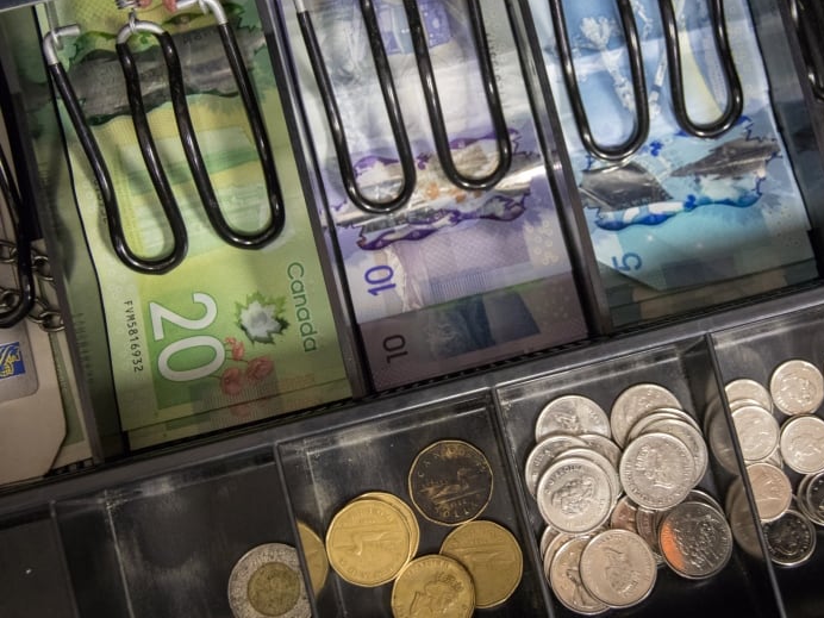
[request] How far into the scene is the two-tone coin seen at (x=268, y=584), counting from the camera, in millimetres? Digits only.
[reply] 387
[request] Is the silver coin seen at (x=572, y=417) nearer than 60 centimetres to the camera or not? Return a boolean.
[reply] True
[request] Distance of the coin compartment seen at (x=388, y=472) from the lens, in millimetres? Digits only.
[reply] 393
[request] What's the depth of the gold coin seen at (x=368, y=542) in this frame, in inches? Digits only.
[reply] 15.1
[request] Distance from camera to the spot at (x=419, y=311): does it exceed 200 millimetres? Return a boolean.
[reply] True
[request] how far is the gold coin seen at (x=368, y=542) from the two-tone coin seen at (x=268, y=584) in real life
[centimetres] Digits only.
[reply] 3.5
